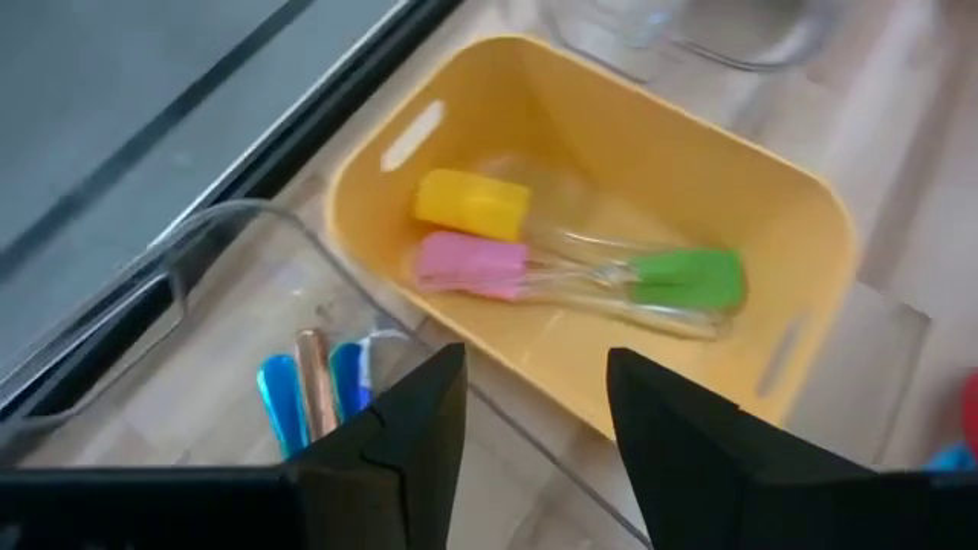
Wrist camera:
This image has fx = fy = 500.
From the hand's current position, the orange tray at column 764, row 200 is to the right.
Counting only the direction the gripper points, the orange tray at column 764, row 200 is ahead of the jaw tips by 13.7 cm.
